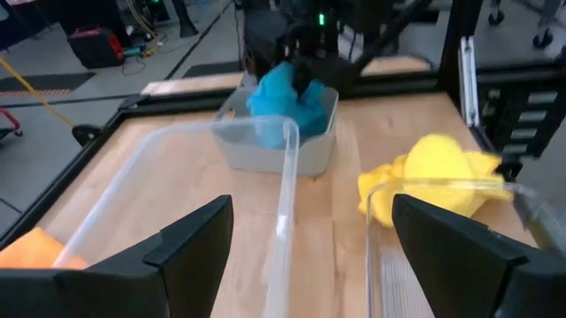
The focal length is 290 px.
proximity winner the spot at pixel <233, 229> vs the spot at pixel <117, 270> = the spot at pixel <117, 270>
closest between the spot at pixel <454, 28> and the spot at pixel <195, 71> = the spot at pixel <454, 28>
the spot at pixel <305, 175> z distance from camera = 0.460 metres
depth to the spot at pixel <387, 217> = 0.340 metres
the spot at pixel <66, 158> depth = 2.183 metres
